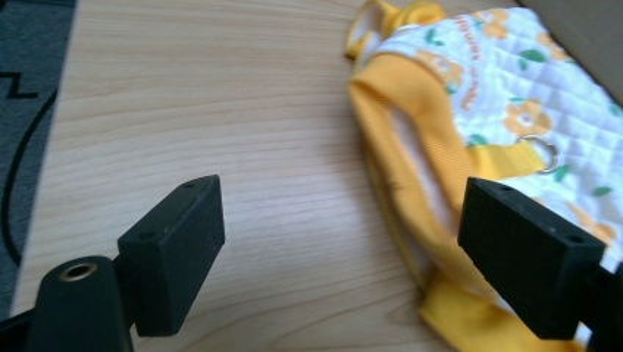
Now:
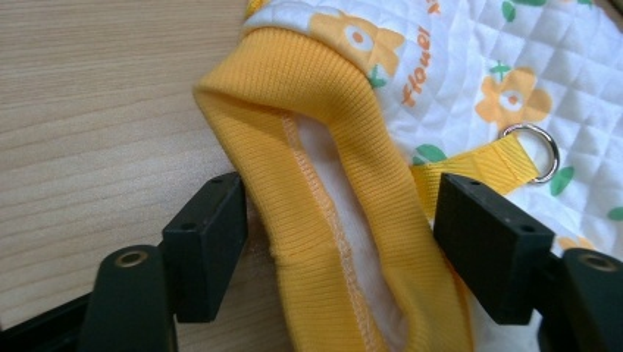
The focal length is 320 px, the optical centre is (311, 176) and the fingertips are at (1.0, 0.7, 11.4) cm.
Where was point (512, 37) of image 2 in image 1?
[524, 80]
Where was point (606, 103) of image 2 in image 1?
[587, 124]
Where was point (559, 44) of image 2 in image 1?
[555, 86]
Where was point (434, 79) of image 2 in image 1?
[482, 96]
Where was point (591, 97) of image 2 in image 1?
[577, 120]
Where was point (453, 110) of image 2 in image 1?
[488, 120]
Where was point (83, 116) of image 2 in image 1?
[246, 100]
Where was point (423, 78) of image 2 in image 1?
[475, 95]
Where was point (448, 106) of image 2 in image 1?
[486, 117]
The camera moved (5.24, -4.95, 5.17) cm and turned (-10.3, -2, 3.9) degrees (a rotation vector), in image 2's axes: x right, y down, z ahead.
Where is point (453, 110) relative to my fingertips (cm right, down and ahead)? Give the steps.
Same point in image 1: (488, 120)
Lens distortion: small
Without the rotation = (488, 120) rotated by (10.3, 2, -3.9) degrees = (506, 43)
Shift in y = 43 - 110 = -67 px
Pixels from centre = 43 - 176 = -133 px
Depth = (focal length * move down - pixels from centre * move ahead) / shift = (320 * (-4.95) - (-133) * 5.17) / (-67) = (-1584 - (-687.61)) / (-67) = -896.39 / (-67) = 13.4 cm
Right of the camera = (x - centre x) * depth / focal length = (453 - 311) * 13.4 / 320 = 5.9 cm
Down from the camera = (y - centre y) * depth / focal length = (110 - 176) * 13.4 / 320 = -2.8 cm
Offset = (right, down, depth) - fingertips = (5.9, -2.8, 13.4) - (1.0, 0.7, 11.4) = (4.9, -3.5, 2.0) cm
Between the fingers? no
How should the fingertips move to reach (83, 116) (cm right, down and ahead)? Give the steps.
Same point in image 1: (246, 100)
Lens distortion: small
Without the rotation = (246, 100) rotated by (10.3, 2, -3.9) degrees = (247, 41)
Shift in x = 247 - 83 = 164 px
Pixels from centre = 247 - 311 = -64 px
Depth = (focal length * move right - pixels from centre * move ahead) / shift = (320 * 5.24 - (-64) * 5.17) / 164 = (1676.8 - (-330.88)) / 164 = 2007.68 / 164 = 12.2 cm
Right of the camera = (x - centre x) * depth / focal length = (83 - 311) * 12.2 / 320 = -8.7 cm
Down from the camera = (y - centre y) * depth / focal length = (116 - 176) * 12.2 / 320 = -2.3 cm
Offset = (right, down, depth) - fingertips = (-8.7, -2.3, 12.2) - (1.0, 0.7, 11.4) = (-9.7, -3.0, 0.8) cm
Between the fingers? no
